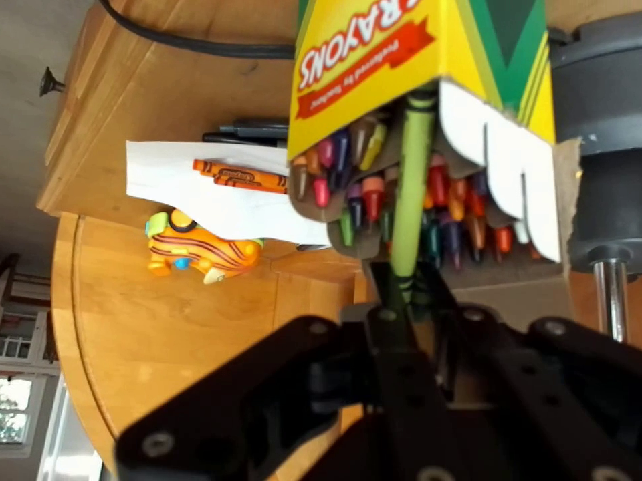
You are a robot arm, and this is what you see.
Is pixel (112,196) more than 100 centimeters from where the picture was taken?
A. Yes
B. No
B. No
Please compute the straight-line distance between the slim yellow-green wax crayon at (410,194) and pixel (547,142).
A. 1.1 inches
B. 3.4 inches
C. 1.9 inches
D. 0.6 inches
C. 1.9 inches
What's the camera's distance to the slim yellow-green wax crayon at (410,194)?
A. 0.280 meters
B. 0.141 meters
B. 0.141 meters
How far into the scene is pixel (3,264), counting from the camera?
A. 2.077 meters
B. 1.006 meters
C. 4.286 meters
C. 4.286 meters
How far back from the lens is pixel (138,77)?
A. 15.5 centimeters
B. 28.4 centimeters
B. 28.4 centimeters
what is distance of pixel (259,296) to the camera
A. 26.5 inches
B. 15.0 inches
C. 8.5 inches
A. 26.5 inches
